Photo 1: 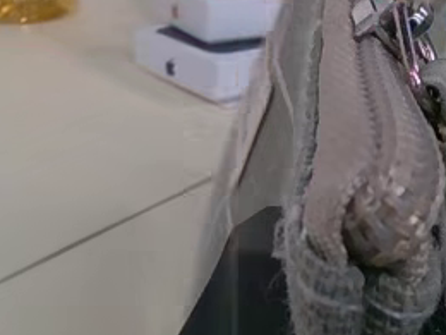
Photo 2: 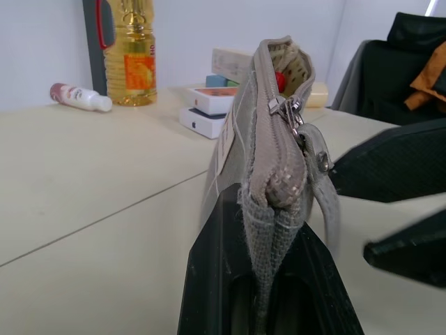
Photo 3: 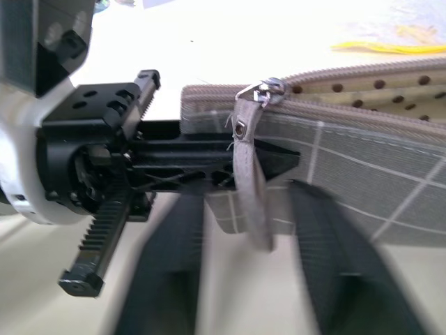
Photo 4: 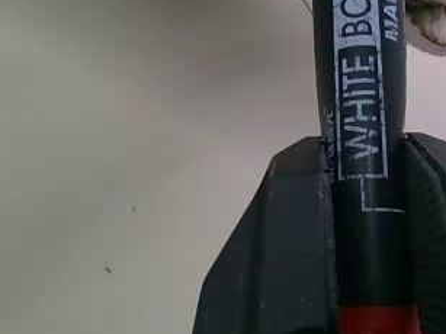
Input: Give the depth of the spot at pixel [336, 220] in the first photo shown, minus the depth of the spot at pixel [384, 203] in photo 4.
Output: -1.0 inches
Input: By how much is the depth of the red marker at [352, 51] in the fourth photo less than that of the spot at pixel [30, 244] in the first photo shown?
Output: 6.8 inches
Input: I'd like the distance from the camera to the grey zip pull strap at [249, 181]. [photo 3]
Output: 3.9 inches
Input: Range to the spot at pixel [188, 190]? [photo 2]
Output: 11.1 inches
